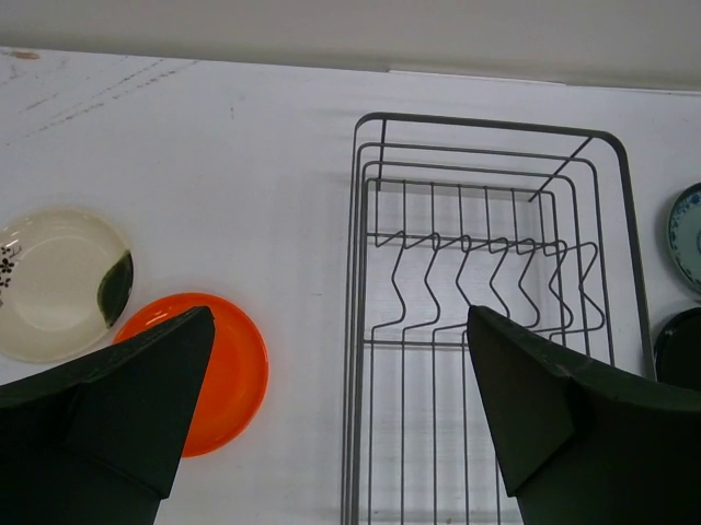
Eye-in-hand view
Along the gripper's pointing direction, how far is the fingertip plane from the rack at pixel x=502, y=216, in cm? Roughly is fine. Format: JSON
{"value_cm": 27}
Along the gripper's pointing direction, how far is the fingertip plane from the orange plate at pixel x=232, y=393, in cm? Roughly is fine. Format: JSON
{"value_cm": 8}
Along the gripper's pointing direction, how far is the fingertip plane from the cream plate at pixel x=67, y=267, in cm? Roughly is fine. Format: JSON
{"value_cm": 19}
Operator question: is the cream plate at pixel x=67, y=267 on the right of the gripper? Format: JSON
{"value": false}
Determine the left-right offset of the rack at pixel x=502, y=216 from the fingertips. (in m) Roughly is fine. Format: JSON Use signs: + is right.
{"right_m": 0.17}
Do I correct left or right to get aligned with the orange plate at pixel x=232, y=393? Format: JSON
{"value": "left"}
